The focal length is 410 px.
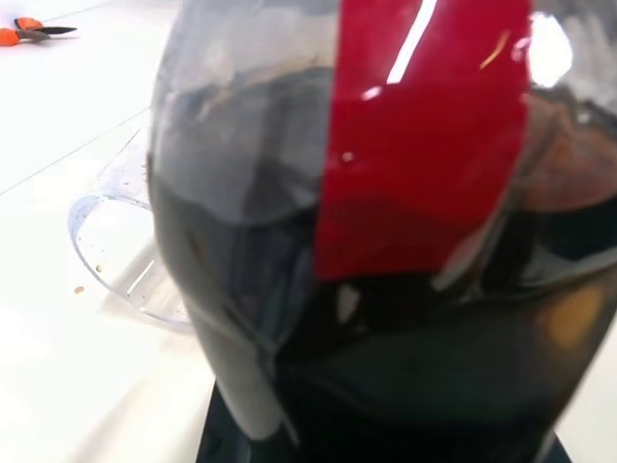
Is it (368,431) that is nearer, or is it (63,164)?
(368,431)

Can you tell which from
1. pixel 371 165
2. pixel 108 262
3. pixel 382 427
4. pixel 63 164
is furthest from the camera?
pixel 63 164

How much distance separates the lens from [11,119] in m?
0.313

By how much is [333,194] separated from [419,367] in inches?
1.98

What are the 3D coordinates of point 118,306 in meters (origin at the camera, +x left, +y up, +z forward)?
(0.076, -0.030, 0.162)

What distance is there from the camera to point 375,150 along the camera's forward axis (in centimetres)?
12.2

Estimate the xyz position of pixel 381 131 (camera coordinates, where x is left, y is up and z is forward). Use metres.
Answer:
(-0.022, 0.031, 0.125)

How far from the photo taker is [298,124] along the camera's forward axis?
129 millimetres

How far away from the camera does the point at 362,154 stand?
0.396 ft

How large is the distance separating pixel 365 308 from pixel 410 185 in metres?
0.041

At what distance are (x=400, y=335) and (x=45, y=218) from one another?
0.200 m

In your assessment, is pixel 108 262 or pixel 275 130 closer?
pixel 275 130

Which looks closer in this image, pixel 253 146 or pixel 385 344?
pixel 385 344

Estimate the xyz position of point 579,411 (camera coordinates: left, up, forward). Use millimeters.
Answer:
(-82, -55, 121)

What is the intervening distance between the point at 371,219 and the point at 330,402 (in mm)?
48

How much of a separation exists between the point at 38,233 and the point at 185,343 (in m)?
0.111

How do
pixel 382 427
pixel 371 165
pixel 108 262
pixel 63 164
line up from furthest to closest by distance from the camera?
pixel 63 164 > pixel 108 262 > pixel 371 165 > pixel 382 427

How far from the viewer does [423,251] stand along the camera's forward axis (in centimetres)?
10.3

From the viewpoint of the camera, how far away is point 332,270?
0.328 feet

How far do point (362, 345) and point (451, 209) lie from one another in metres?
0.047

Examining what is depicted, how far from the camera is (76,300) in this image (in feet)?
0.542

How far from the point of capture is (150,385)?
13.5 cm

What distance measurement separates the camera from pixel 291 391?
8.6cm
